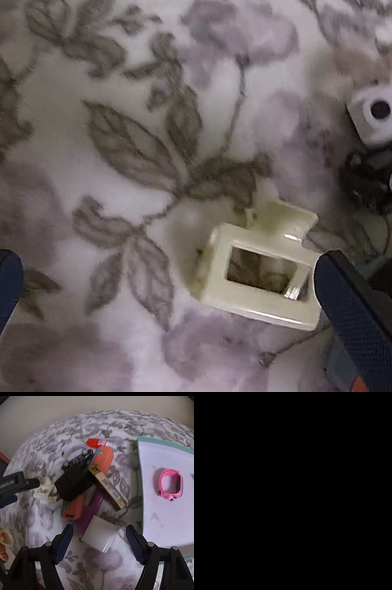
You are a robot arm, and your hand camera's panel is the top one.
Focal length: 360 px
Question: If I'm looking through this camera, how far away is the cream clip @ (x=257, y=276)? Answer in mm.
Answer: 161 mm

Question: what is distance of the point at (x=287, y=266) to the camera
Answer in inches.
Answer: 6.4 in

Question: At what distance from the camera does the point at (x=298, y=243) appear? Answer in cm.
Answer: 14.5 cm

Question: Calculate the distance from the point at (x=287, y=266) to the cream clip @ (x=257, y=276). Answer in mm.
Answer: 15 mm

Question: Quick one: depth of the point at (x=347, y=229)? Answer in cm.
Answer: 17.2 cm

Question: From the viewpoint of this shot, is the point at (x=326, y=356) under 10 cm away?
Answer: nope

